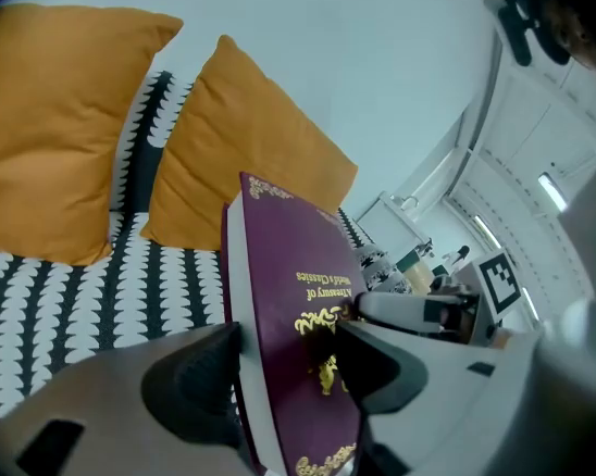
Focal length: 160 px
depth of the spot at (297, 290)
In centimeters, please. Format: JSON Answer: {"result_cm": 11.1}
Can you tell how far the spot at (178, 253) is from the camera? In centimeters, please. Format: JSON Answer: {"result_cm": 27.3}
The spot at (231, 157) and the spot at (318, 100): which one is nearer to the camera? Format: JSON Answer: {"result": "spot at (231, 157)"}
Tell me which of the spot at (305, 337) and the spot at (375, 121) is more distant from the lens. Format: JSON Answer: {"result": "spot at (375, 121)"}
distance camera the spot at (139, 222)
In centimeters, please. Format: JSON Answer: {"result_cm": 26.0}
